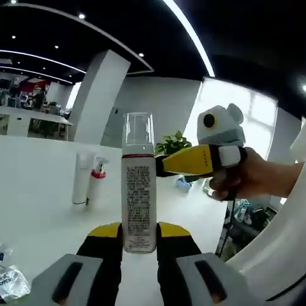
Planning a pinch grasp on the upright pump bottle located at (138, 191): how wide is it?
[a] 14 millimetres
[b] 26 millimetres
b

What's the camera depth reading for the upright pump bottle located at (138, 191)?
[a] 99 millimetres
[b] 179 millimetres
a

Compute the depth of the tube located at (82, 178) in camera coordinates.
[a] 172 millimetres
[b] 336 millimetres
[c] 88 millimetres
b

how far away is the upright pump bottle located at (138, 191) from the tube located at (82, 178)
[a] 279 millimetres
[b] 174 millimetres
a

